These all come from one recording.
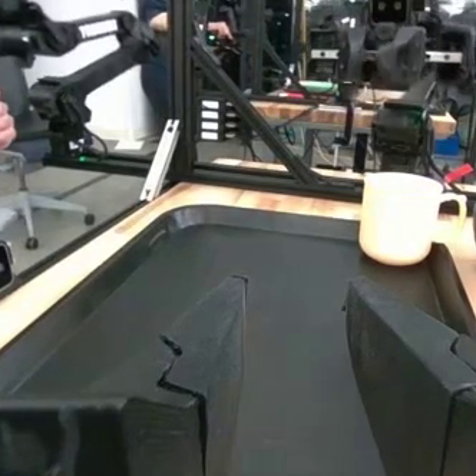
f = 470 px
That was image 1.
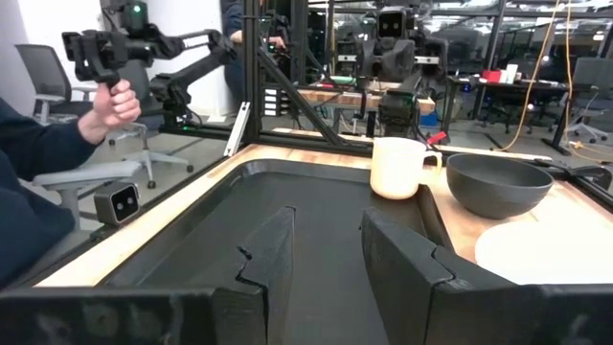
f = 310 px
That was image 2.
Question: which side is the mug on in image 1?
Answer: Right.

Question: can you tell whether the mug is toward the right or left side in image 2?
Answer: Right.

